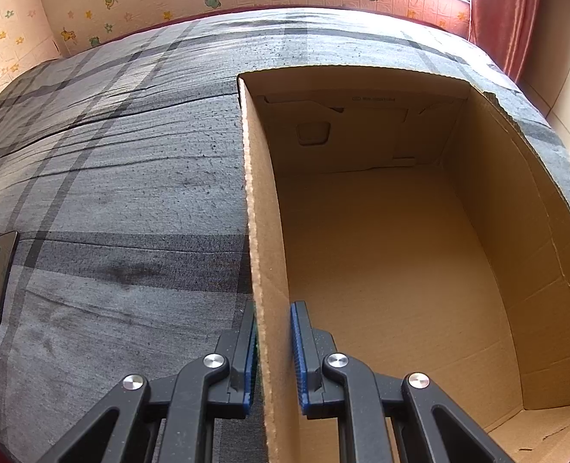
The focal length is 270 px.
Find how much deeper point (x=171, y=78) is than point (x=114, y=174) in this image. Measure in inches. 5 inches
Find the real distance, not the image one, between point (x=213, y=60) and point (x=114, y=174). Measure in inches. 13 inches
Let me know the depth of point (x=372, y=161). Measure in inches. 10 inches
please estimate depth for point (x=254, y=62)
Measure in inches. 16 inches
Estimate how far from the lens point (x=56, y=273) is. Measure in inches. 8 inches
Let me know the depth of point (x=173, y=127). Measure in inches. 13 inches
How far is point (x=213, y=60) from where the picture was taken (inches)? 17 inches
